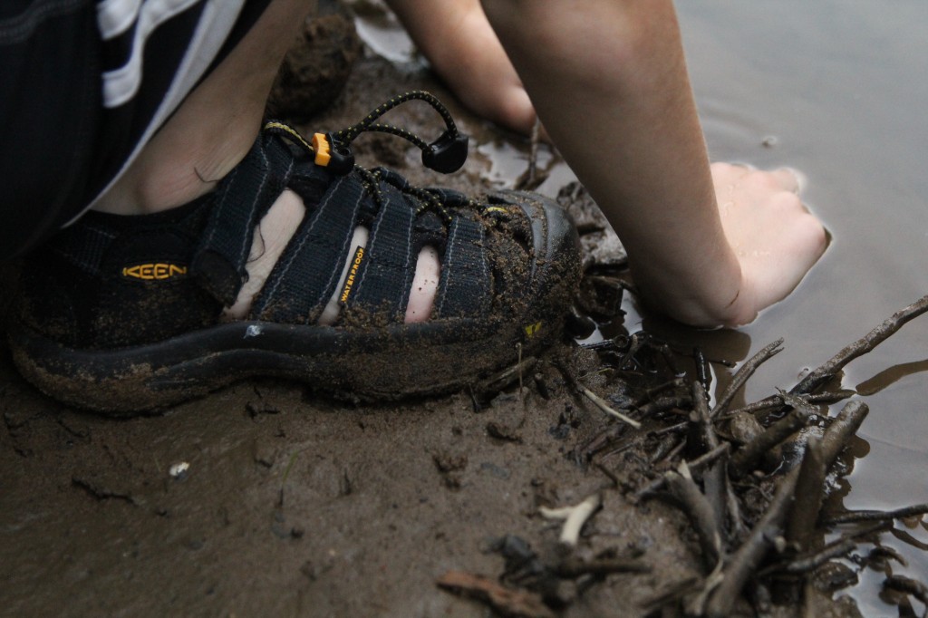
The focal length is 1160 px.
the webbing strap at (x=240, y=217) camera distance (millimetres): 440
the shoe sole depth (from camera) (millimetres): 460
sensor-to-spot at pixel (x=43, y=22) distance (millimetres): 371
